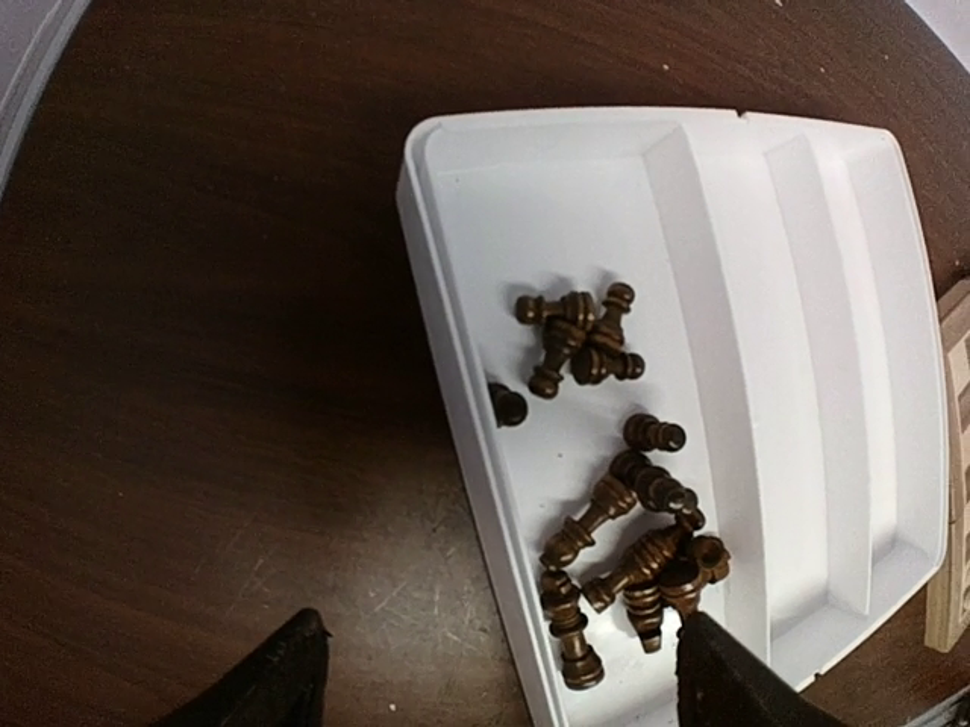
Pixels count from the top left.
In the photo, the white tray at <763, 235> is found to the right of the gripper.
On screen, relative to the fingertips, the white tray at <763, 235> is higher.
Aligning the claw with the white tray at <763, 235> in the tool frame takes 128 mm right and 59 mm up.
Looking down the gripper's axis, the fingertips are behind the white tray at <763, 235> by 170 mm.
